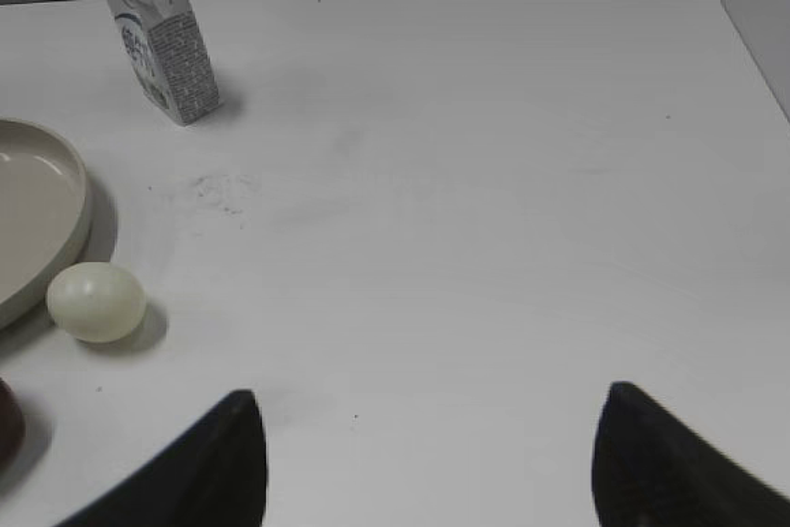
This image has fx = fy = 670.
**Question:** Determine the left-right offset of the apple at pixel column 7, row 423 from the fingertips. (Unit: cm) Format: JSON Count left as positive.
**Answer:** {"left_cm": 22}

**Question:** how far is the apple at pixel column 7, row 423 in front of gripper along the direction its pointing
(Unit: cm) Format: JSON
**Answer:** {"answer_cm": 20}

